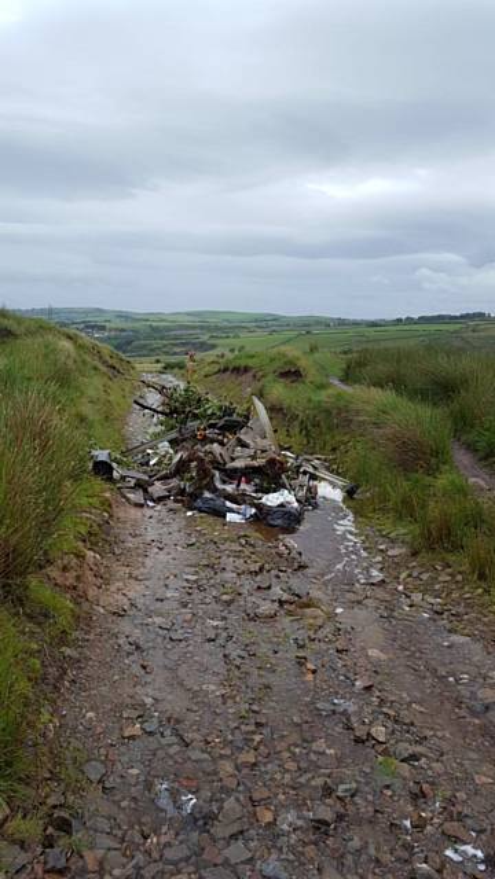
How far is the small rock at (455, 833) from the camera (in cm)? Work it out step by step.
Endpoints: (441, 827), (471, 836)
Real size ≈ 17.8 cm
Apparent size = √((471 − 441)² + (836 − 827)²) = 31 px
Focal length ≈ 640 px
Distance = focal length × real size / apparent size = 640 × 17.8 / 31 = 367.5 cm
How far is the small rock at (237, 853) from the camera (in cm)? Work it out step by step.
Endpoints: (229, 862), (248, 849)
Real size ≈ 12.4 cm
Apparent size = √((248 − 229)² + (862 − 849)²) = 23 px
Distance = focal length × real size / apparent size = 640 × 12.4 / 23 = 345.0 cm
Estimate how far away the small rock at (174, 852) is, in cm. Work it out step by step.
Endpoints: (163, 858), (189, 849)
Real size ≈ 14.5 cm
Apparent size = √((189 − 163)² + (858 − 849)²) = 28 px
Distance = focal length × real size / apparent size = 640 × 14.5 / 28 = 331.4 cm
